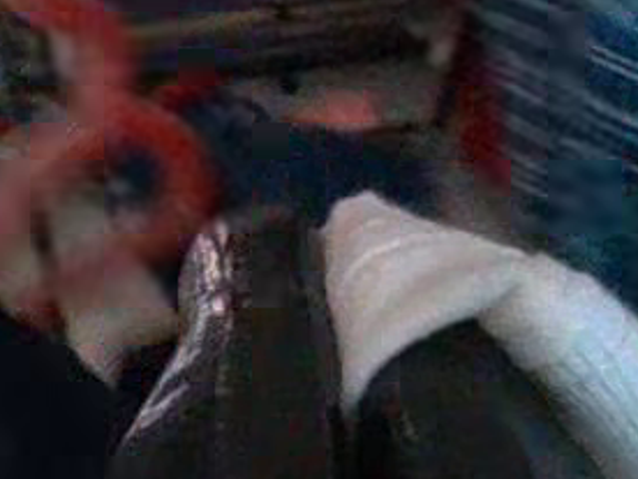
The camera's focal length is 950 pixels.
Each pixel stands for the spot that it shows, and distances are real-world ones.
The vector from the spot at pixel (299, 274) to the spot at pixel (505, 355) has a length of 1.8 centimeters.
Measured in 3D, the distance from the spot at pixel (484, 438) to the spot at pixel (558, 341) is 1.1 centimeters.
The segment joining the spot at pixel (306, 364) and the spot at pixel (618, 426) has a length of 2.3 centimeters.
